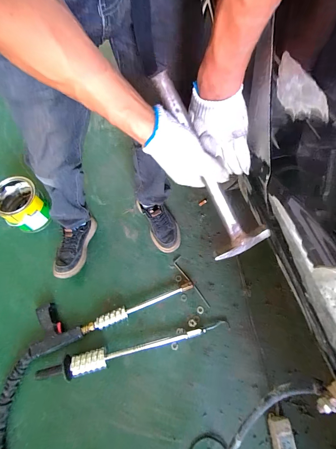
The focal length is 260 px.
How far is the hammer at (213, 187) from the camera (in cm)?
39.3
